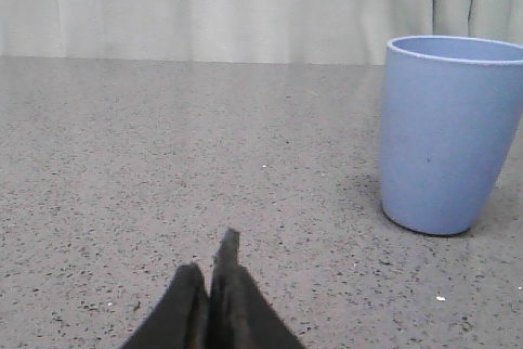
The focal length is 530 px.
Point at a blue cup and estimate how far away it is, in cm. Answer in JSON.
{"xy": [456, 90], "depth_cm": 26.9}
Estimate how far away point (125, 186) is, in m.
0.372
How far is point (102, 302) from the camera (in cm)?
25.3
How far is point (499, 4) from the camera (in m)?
0.743
